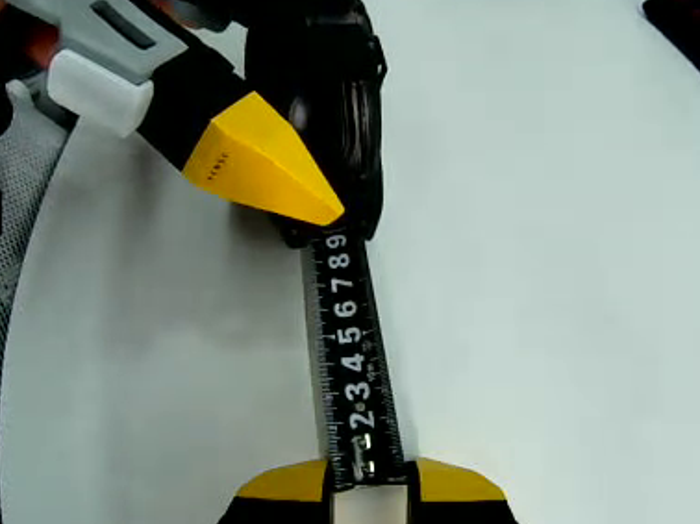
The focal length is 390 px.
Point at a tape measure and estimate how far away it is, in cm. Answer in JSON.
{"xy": [363, 450], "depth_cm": 10.8}
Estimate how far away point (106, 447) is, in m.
0.128
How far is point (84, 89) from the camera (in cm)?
8.6
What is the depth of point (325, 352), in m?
0.122
